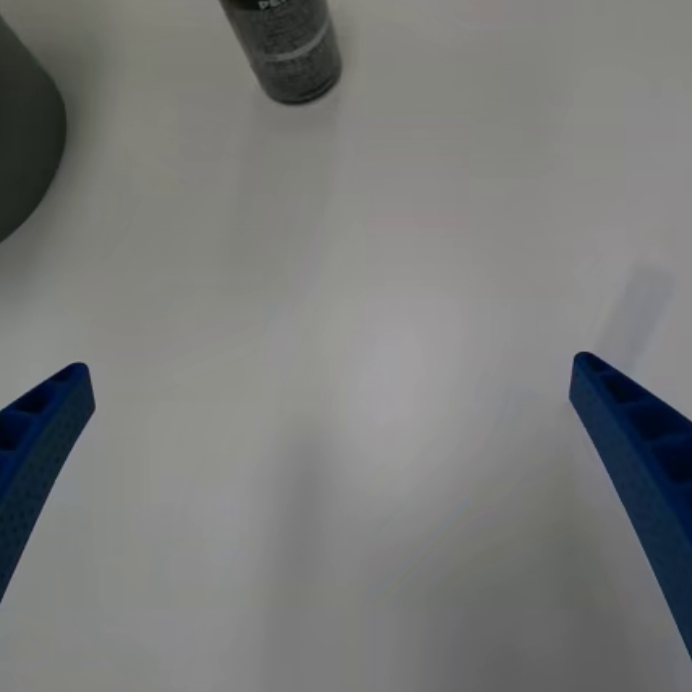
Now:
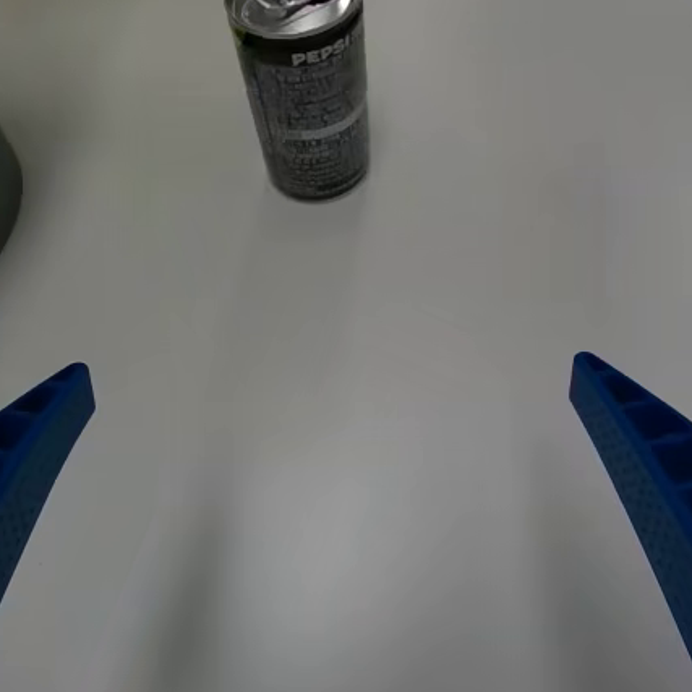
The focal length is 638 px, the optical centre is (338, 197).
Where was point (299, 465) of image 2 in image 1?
[297, 306]
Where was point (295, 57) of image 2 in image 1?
[261, 3]
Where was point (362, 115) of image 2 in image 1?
[326, 34]
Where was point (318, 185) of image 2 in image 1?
[299, 92]
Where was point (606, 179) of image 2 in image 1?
[539, 65]
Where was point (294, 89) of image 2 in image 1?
[265, 26]
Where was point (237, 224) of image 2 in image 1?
[239, 128]
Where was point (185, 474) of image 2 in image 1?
[218, 317]
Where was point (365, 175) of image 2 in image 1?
[339, 77]
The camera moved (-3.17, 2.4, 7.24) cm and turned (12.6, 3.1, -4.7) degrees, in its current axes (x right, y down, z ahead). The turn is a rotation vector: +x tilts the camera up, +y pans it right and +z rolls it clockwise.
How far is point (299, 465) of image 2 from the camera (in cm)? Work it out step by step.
In image 1: (297, 306)
Lens distortion: small
With the camera's turn undone = (297, 306) rotated by (-12.6, -3.1, 4.7) degrees = (243, 454)
Shift in x = 243 - 299 = -56 px
Pixels from centre = 243 - 338 = -95 px
Depth = (focal length * move right - pixels from centre * move ahead) / shift = (638 * (-3.17) - (-95) * 7.24) / (-56) = (-2022.46 - (-687.8)) / (-56) = -1334.66 / (-56) = 23.8 cm
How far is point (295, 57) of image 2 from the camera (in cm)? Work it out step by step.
In image 1: (261, 3)
Lens distortion: small
With the camera's turn undone = (261, 3) rotated by (-12.6, -3.1, 4.7) degrees = (240, 141)
Shift in y = 141 - 57 = 84 px
Pixels from centre = 141 - 197 = -56 px
Depth = (focal length * move down - pixels from centre * move ahead) / shift = (638 * 2.4 - (-56) * 7.24) / 84 = (1531.2 - (-405.44)) / 84 = 1936.64 / 84 = 23.1 cm
